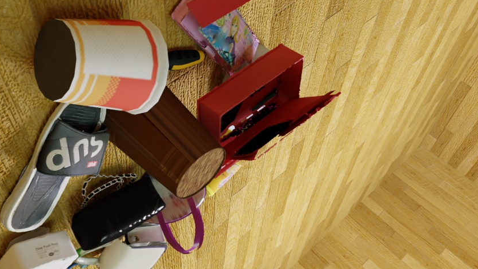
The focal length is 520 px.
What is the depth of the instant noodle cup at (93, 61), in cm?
64.2
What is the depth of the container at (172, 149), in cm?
81.6
